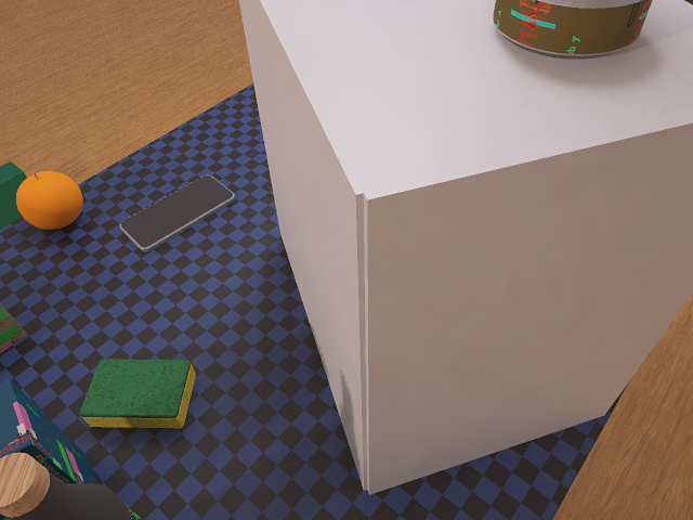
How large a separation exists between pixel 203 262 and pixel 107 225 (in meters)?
0.168

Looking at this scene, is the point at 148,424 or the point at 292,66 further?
the point at 148,424

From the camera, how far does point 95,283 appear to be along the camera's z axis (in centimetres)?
69.5

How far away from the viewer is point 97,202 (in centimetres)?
80.1

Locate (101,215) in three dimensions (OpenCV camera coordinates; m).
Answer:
(-0.358, -0.066, 0.782)

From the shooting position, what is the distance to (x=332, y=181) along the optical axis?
276mm

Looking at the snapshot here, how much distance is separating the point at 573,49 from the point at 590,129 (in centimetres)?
6.4

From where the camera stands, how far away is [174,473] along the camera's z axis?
52.7 centimetres

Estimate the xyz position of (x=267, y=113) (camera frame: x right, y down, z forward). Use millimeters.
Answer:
(-74, -138, 506)

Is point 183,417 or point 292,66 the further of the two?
point 183,417

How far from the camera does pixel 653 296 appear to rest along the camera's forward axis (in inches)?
15.11

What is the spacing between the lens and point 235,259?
2.345 ft

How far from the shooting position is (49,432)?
1.492 feet

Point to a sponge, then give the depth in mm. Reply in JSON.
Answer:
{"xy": [139, 393], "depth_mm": 554}

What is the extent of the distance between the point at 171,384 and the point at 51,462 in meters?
0.153

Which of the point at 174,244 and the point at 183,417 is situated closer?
the point at 183,417

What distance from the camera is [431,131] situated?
10.29 inches

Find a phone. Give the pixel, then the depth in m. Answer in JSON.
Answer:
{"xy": [177, 212], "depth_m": 0.767}

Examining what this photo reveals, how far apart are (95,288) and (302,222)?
0.377 m
